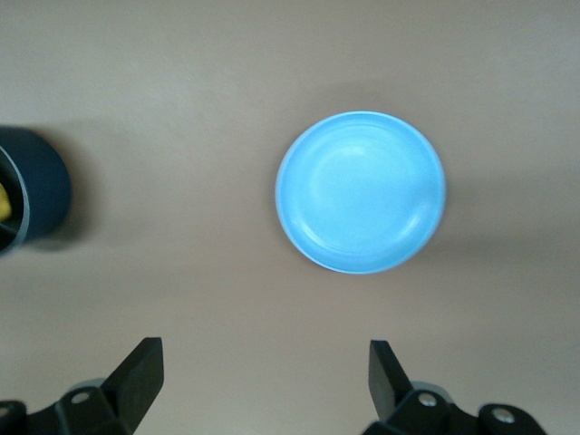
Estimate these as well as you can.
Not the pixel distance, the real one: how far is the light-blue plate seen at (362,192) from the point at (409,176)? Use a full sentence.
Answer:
Taking depth into account, the light-blue plate seen at (362,192) and the point at (409,176) are 2 in apart.
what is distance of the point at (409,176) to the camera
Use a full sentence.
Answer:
The distance between the camera and the point at (409,176) comes out to 17 in.
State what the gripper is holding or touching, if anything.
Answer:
The gripper isn't holding or touching anything.
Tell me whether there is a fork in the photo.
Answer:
No, there is no fork in the photo.
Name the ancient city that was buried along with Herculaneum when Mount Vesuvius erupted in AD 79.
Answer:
Pompeii
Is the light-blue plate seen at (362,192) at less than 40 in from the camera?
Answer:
Yes
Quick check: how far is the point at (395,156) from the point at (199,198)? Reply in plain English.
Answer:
Straight-line distance, the point at (395,156) to the point at (199,198): 10 in.
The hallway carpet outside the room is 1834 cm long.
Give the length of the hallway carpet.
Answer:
1834 cm
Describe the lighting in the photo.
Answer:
The lighting is soft and fairly even, with faint, blurry shadows.
